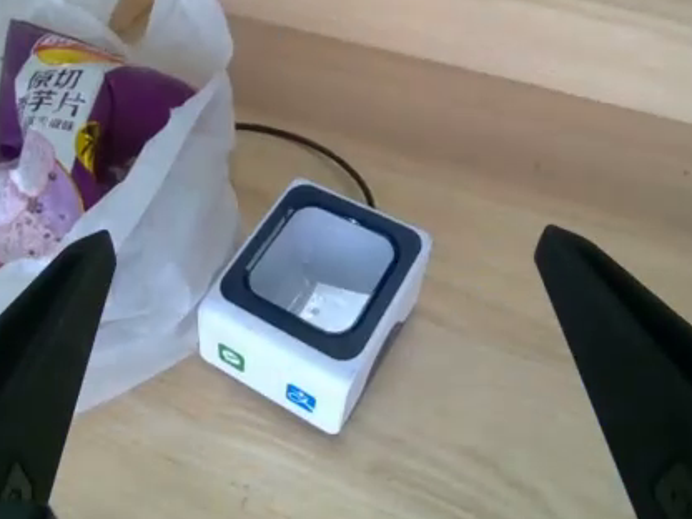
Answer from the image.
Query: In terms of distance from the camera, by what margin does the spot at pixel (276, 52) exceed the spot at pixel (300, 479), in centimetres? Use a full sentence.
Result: The depth gap between the spot at pixel (300, 479) and the farther spot at pixel (276, 52) is 24.6 cm.
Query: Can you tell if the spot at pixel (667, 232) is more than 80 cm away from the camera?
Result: no
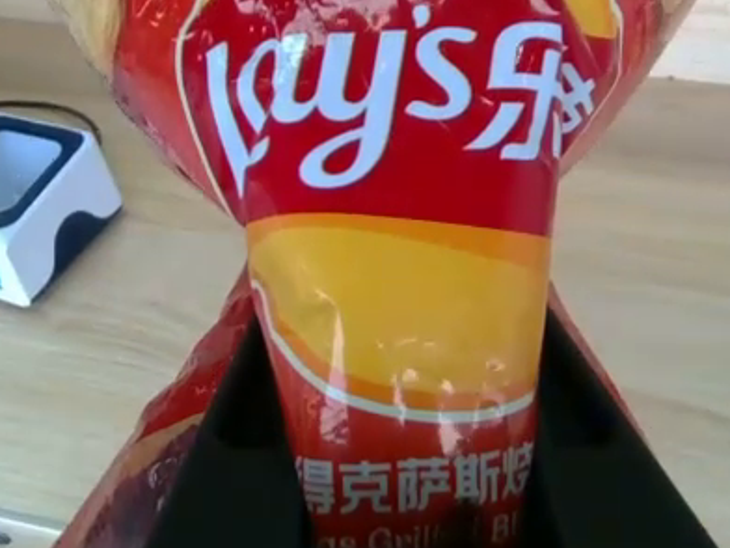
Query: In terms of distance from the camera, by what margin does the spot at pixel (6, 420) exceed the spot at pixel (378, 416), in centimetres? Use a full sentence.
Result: The depth gap between the spot at pixel (378, 416) and the farther spot at pixel (6, 420) is 26.1 cm.
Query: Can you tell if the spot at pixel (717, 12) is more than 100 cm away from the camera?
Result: no
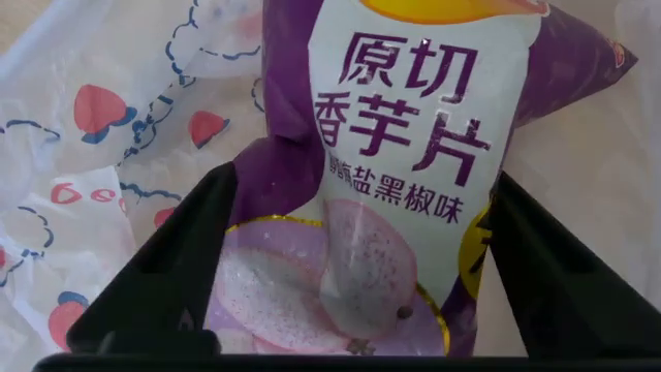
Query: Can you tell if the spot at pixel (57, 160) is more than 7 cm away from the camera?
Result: yes
